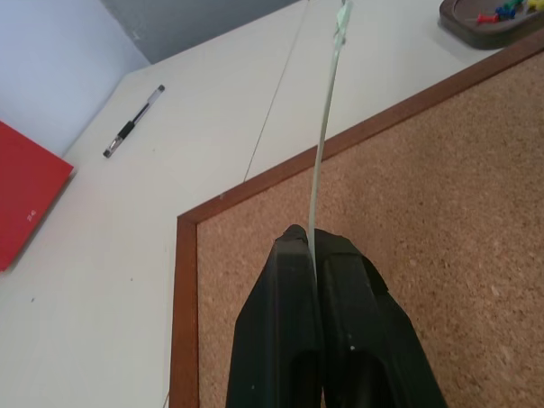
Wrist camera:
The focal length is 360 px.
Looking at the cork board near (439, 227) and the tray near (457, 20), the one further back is the tray.
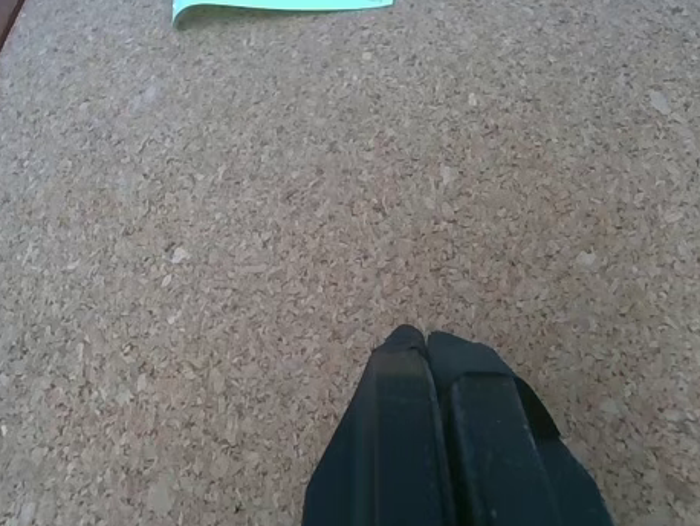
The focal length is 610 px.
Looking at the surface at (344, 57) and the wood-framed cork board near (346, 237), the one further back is the surface at (344, 57).
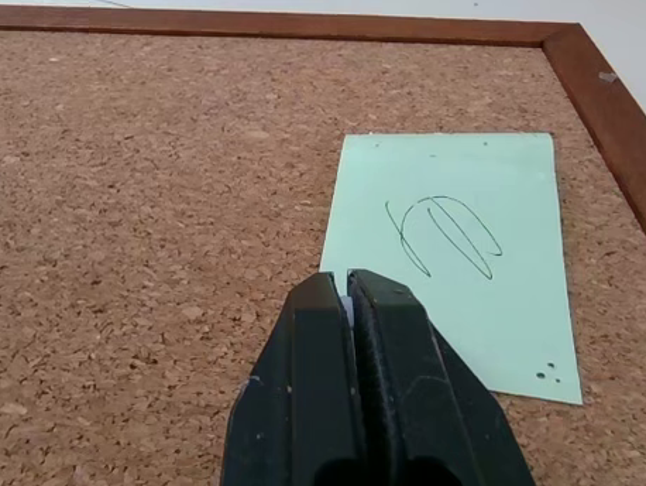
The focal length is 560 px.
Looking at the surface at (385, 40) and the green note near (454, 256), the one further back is the surface at (385, 40).
